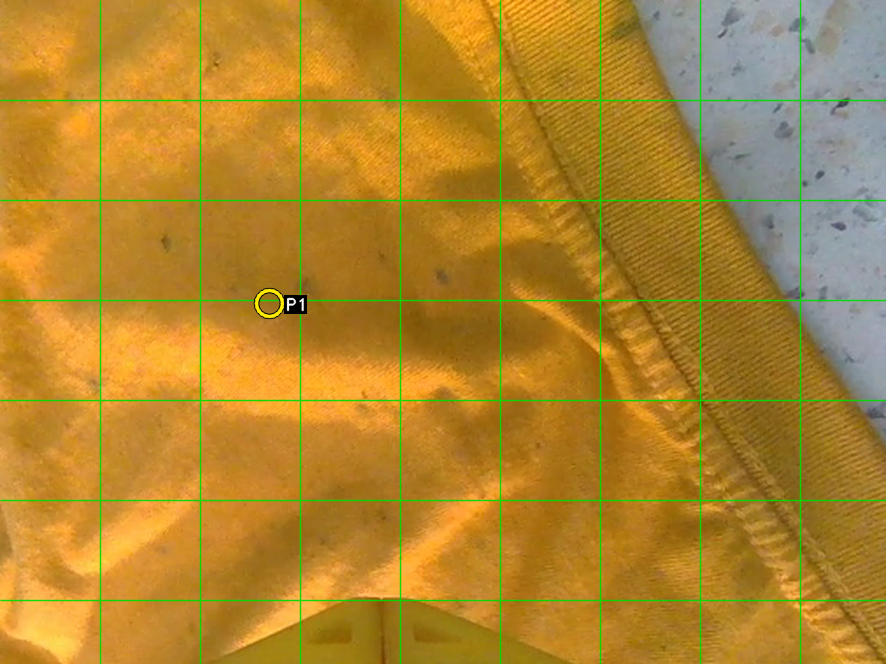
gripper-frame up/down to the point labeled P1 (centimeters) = up: 1.9
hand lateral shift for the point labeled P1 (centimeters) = left: 2.5
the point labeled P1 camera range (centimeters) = 15.5
